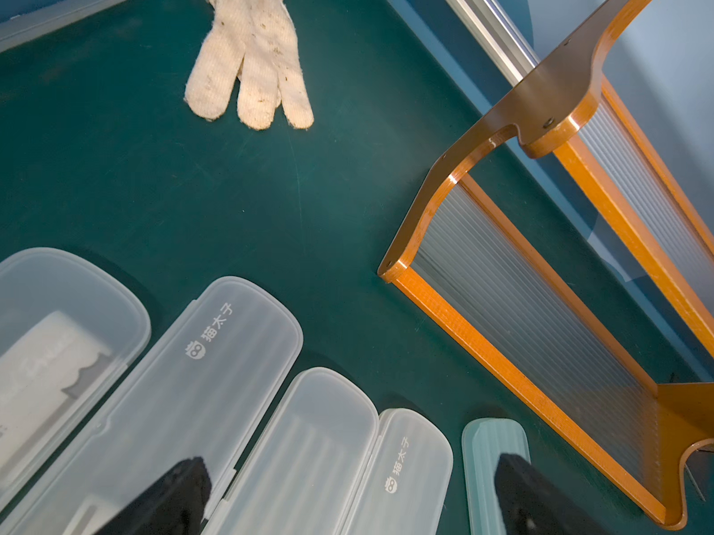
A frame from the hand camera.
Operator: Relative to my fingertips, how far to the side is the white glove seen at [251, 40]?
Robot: 8.7 cm left
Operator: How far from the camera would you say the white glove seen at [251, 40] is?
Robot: About 26.1 cm
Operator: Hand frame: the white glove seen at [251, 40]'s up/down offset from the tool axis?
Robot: 15.2 cm up
